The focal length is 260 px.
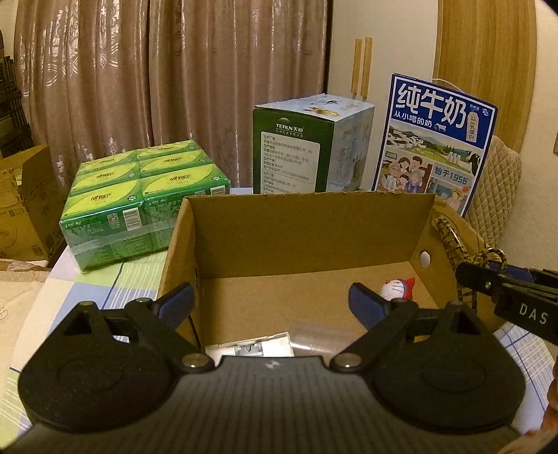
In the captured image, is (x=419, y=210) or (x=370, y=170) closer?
(x=419, y=210)

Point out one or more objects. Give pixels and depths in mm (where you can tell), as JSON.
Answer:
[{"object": "small red-and-white cartoon figurine", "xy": [398, 288]}, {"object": "open brown cardboard box", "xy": [314, 223], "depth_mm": 311}, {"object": "flat white plastic wall plate", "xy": [249, 347]}]

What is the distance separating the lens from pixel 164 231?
14.28 inches

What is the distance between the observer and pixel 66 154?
1.16 m

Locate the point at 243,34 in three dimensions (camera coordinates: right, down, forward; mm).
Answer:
(-139, -896, 1004)

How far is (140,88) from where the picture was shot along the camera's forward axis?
1.06 metres

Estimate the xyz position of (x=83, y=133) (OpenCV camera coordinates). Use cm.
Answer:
(-107.4, -50.2, 112.5)

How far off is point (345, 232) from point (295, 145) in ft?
0.45

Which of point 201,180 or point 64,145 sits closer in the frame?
point 201,180

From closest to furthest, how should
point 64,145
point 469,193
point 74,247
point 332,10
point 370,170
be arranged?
point 74,247 → point 469,193 → point 370,170 → point 332,10 → point 64,145

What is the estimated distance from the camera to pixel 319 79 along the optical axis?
1157 mm

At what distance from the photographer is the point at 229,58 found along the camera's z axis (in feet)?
3.49

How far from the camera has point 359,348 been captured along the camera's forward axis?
6.4 cm

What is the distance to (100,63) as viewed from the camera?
3.064ft

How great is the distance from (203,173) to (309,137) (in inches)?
7.03

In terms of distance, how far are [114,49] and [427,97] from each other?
1376mm

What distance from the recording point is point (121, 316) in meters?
0.08

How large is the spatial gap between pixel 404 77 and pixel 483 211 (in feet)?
1.61
